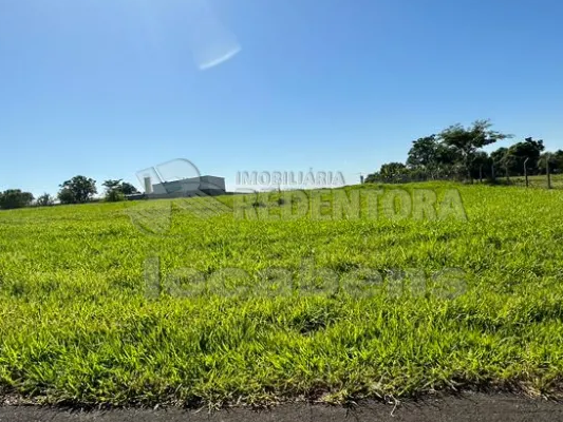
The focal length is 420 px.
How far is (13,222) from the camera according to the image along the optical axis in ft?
47.3

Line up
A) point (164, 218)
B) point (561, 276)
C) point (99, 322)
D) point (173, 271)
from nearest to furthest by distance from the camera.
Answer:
point (99, 322)
point (561, 276)
point (173, 271)
point (164, 218)

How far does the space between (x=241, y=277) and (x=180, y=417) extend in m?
2.69

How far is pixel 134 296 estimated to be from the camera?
415 cm

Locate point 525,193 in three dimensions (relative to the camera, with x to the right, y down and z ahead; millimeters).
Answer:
(8525, -542, 14003)

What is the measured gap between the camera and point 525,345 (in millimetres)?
2483

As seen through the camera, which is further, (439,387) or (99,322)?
(99,322)

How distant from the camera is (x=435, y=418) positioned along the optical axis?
6.14 ft

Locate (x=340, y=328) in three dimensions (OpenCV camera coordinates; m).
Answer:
(0.43, 0.85, 2.91)

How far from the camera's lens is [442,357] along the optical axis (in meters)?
2.39

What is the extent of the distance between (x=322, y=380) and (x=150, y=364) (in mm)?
1052

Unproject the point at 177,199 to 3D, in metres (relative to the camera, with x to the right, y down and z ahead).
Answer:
(-4.37, -0.38, 18.30)

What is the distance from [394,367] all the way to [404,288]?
172cm

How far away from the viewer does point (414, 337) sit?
8.87 feet

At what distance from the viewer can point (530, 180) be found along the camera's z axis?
25.0 m

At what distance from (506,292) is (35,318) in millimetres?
4044

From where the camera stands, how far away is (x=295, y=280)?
448cm

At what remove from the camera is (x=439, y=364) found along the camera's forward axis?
2.30 meters

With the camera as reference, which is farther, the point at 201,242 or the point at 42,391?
the point at 201,242

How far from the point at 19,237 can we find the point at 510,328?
32.9ft

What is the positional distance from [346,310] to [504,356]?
48.7 inches

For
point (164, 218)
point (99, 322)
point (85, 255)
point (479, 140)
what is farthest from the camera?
point (479, 140)

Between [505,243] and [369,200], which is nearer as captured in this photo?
[505,243]
